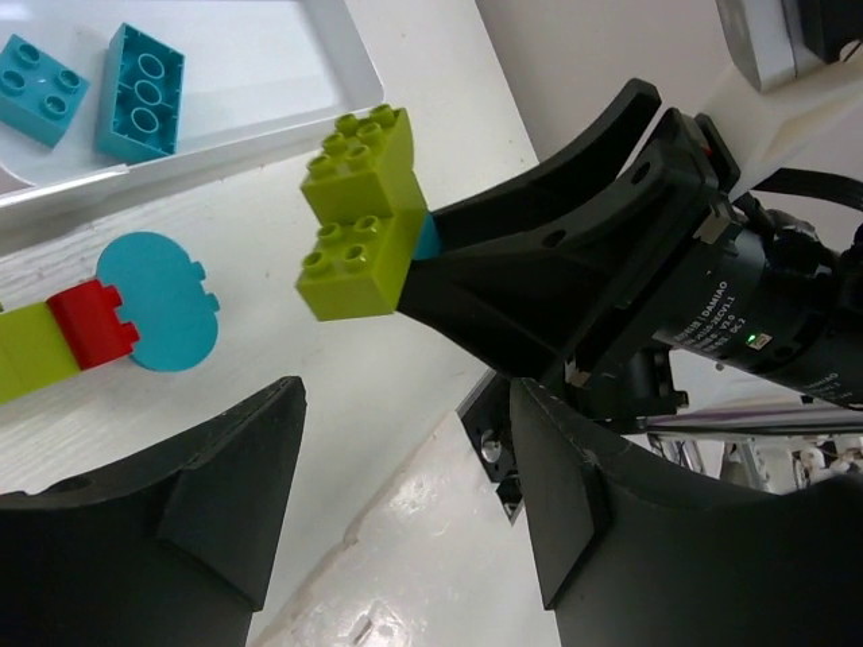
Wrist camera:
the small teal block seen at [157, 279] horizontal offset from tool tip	left: 4.5 in
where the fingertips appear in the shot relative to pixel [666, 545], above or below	above
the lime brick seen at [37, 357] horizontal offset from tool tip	left: 5.9 in
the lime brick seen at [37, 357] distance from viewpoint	8.0 in
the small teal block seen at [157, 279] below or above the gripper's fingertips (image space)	above
